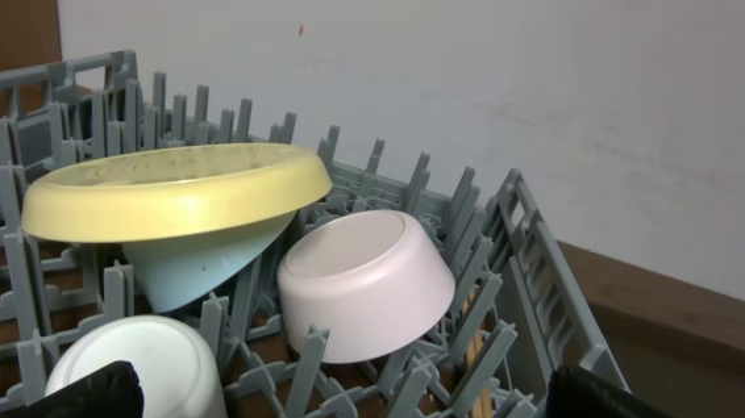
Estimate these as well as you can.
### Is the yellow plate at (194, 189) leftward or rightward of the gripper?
Left.

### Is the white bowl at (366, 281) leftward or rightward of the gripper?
Right.

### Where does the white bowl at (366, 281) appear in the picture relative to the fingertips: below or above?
Above.

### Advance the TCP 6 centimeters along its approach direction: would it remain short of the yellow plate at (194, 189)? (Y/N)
Y.

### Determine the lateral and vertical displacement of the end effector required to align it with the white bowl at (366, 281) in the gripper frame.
Right 0.6 inches, down 2.1 inches.

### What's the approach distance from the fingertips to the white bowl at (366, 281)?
Approx. 5.2 inches.

